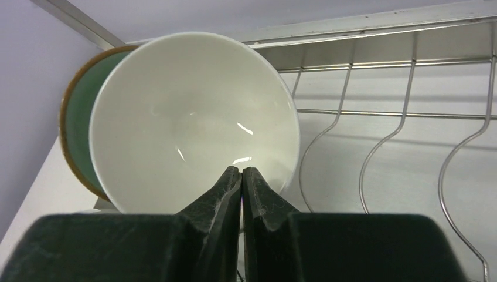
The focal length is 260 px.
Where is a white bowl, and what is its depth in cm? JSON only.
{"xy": [194, 114], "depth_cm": 15.7}
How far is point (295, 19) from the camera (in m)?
0.312
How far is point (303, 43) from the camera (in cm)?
18.1
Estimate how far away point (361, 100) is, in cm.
22.0
